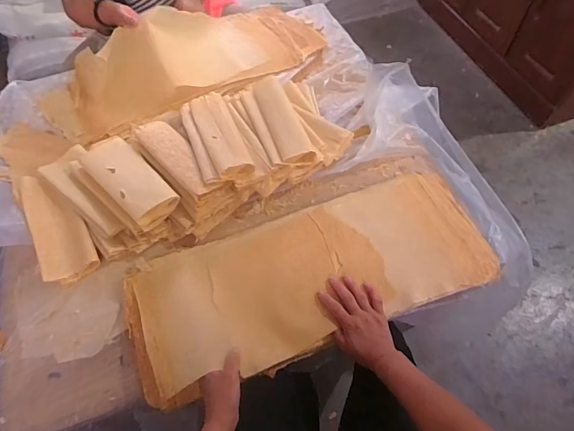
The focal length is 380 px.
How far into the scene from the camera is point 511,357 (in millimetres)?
1109

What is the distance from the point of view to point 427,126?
95.8cm

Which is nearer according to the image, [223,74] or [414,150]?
[414,150]

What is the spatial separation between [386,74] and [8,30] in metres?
1.850

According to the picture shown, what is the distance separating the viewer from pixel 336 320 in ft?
2.255

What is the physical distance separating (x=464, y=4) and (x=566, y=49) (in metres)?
0.539

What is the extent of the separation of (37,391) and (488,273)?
2.887 feet

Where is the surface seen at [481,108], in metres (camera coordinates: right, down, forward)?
(0.851, -0.468, 1.658)

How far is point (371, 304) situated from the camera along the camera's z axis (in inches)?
27.71

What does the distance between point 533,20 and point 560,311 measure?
109.2 cm

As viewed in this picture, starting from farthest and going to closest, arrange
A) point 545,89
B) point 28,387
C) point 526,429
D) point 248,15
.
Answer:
point 545,89, point 248,15, point 526,429, point 28,387

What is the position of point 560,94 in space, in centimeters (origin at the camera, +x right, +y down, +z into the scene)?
(104.7, -46.2, 145.4)

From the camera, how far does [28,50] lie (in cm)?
183.7

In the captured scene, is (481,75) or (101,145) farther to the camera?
(481,75)

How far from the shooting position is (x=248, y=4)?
6.398 feet

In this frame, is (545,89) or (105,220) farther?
(545,89)

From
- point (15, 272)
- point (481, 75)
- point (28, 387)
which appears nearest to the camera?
point (28, 387)

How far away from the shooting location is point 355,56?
1.095 meters

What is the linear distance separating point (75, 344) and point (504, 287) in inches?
36.17

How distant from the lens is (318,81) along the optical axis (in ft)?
3.478

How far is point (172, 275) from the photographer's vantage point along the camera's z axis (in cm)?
75.7

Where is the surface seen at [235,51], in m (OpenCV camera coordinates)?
(-0.149, -0.477, 1.103)

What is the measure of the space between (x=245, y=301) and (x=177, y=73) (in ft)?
2.278
